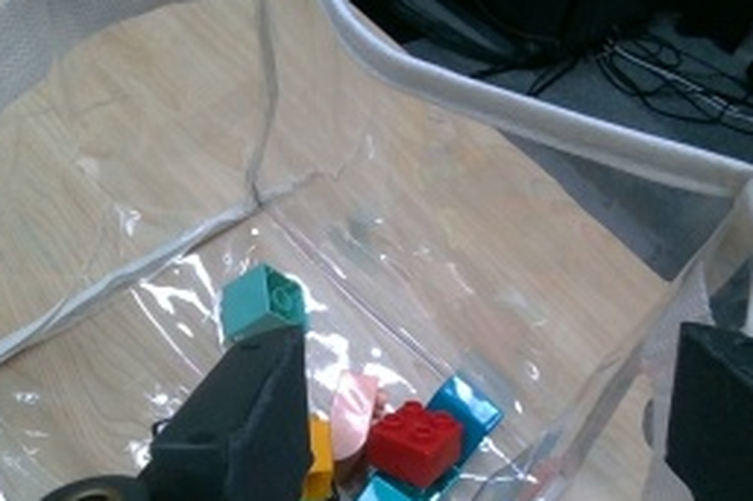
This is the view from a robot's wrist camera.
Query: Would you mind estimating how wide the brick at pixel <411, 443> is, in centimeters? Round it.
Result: about 4 cm
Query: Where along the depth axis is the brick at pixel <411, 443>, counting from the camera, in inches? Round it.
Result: about 11 in
